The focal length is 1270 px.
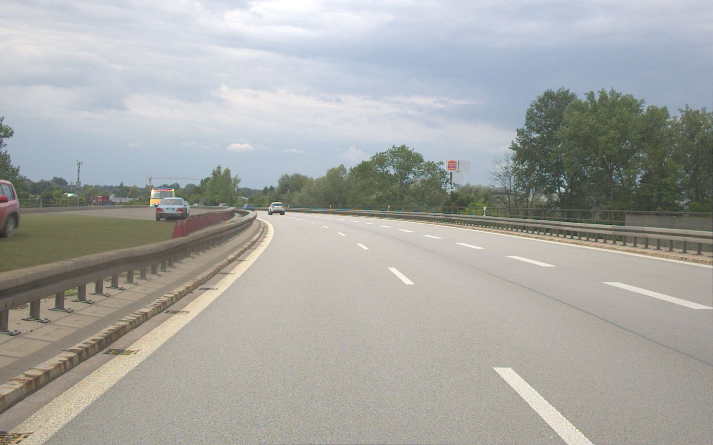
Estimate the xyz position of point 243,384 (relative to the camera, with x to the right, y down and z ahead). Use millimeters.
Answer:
(-902, 1356, 10404)

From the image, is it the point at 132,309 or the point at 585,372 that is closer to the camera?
the point at 585,372

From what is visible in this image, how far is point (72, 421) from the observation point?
8662mm

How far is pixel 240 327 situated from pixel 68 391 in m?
5.28

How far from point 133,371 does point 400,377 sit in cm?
239

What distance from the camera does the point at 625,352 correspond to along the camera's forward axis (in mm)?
12615

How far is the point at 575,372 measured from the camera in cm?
1116

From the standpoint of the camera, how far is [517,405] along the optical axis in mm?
9295

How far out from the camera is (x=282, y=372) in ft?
36.5

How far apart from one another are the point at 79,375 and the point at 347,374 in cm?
229

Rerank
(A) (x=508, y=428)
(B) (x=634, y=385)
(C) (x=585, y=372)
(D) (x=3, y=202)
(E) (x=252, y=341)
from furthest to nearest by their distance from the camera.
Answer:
(D) (x=3, y=202) > (E) (x=252, y=341) > (C) (x=585, y=372) > (B) (x=634, y=385) > (A) (x=508, y=428)

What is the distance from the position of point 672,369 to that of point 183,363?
443cm

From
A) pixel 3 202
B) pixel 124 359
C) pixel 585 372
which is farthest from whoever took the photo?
pixel 3 202

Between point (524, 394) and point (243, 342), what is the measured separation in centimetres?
442

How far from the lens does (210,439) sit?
316 inches

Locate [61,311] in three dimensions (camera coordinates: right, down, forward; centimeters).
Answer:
(-338, 108, 1468)

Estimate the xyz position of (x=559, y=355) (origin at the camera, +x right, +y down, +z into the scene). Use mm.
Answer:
(1988, 1330, 12347)

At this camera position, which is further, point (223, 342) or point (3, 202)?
point (3, 202)

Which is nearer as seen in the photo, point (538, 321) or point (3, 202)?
point (538, 321)

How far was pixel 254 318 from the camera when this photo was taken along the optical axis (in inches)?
642

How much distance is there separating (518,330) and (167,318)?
4543 mm

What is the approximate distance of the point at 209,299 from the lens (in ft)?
64.0

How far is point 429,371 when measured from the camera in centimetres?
1115
